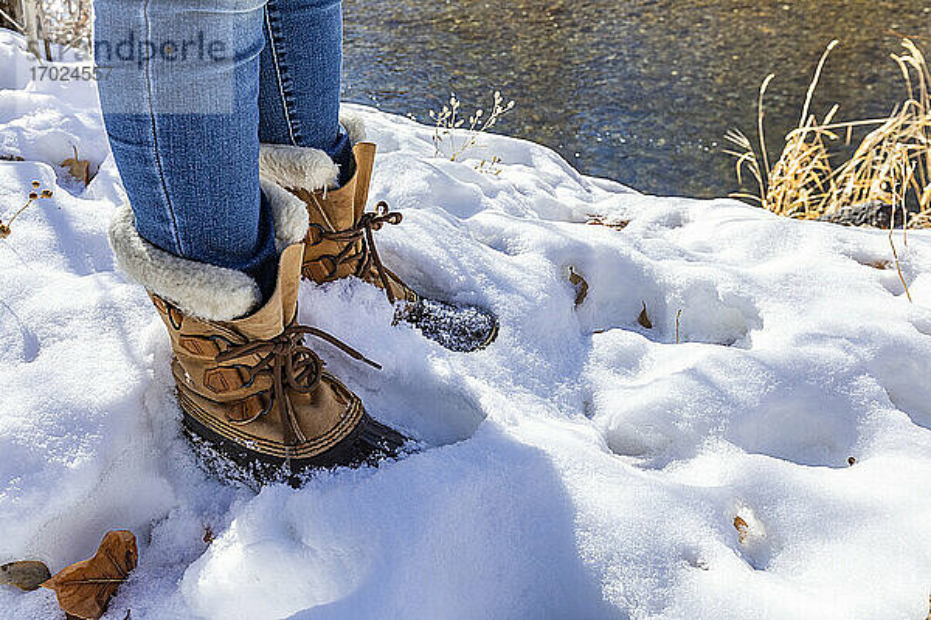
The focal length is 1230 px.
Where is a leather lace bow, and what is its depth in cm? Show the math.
Position in the image: (286, 371)
Edges: (231, 420), (337, 338)
Size in pixels = sqrt((337 - 231)**2 + (420 - 338)**2) = 134 px
True size ~ 11.7 cm
Distance from the camera = focal length * true size / size in pixels = 1230 * 11.7 / 134 = 107.4 cm
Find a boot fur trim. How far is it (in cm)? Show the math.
Position in the image: (197, 275)
Edges: (129, 276), (303, 237)
Size in pixels = sqrt((303 - 129)**2 + (276 - 237)**2) = 178 px
True size ~ 14.6 cm
Distance from the camera = focal length * true size / size in pixels = 1230 * 14.6 / 178 = 100.9 cm
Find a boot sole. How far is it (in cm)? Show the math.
Position in the image: (289, 468)
Edges: (196, 453), (401, 450)
Size in pixels = sqrt((401 - 196)**2 + (453 - 450)**2) = 205 px
True size ~ 18.4 cm
Distance from the camera = focal length * true size / size in pixels = 1230 * 18.4 / 205 = 110.4 cm
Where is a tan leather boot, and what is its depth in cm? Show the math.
Position in the image: (258, 372)
Edges: (115, 220), (348, 462)
Size in pixels = sqrt((348 - 115)**2 + (462 - 220)**2) = 336 px
True size ~ 29.5 cm
Distance from the camera = focal length * true size / size in pixels = 1230 * 29.5 / 336 = 108.0 cm
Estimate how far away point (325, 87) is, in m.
1.181
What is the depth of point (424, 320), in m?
1.320
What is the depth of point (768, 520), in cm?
111.8
